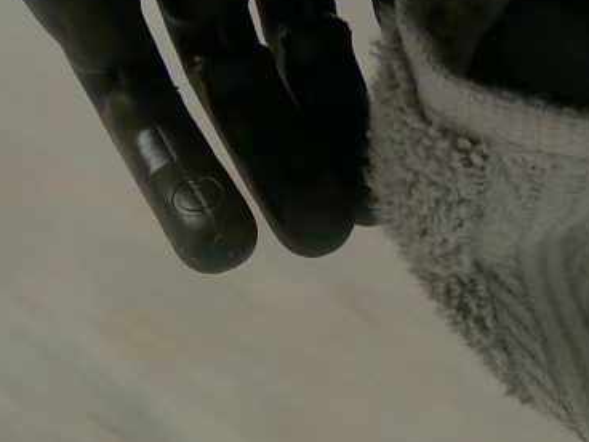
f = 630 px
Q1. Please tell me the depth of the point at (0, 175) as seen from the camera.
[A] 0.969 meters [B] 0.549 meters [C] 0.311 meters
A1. [B] 0.549 meters

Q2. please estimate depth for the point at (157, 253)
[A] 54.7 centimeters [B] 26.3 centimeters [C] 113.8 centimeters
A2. [A] 54.7 centimeters

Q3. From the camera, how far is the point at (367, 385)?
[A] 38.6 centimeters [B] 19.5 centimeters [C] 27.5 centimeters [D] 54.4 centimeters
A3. [D] 54.4 centimeters

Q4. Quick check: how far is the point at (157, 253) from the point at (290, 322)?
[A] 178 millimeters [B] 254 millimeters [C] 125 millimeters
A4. [C] 125 millimeters

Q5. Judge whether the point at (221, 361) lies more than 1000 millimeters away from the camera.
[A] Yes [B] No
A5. [B] No

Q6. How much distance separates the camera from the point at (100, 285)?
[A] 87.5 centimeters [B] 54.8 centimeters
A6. [B] 54.8 centimeters

